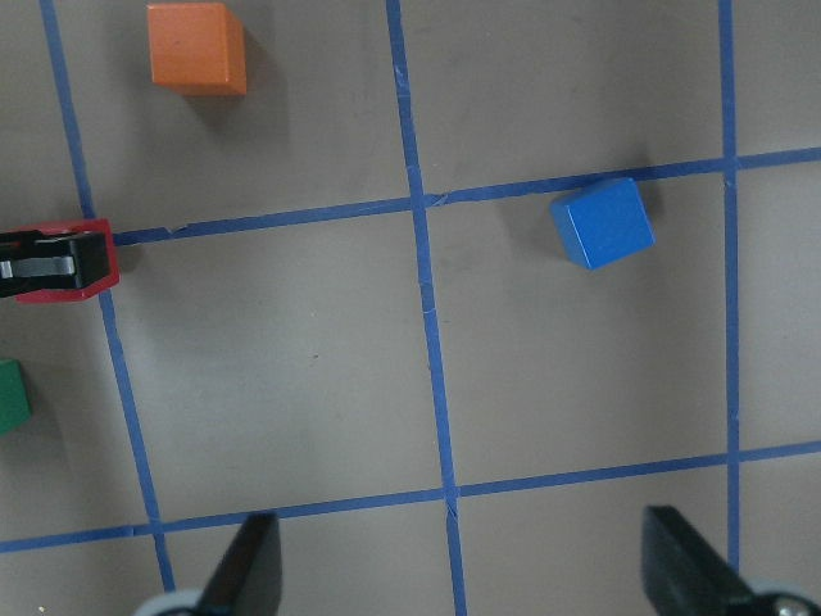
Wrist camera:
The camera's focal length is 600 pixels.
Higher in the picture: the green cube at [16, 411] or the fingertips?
In the picture, the green cube at [16, 411] appears higher than the fingertips.

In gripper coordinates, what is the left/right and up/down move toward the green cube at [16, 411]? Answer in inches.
It's 12.4 inches to the left and 2.1 inches down.

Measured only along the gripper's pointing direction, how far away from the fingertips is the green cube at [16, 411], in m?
Still 0.288 meters.

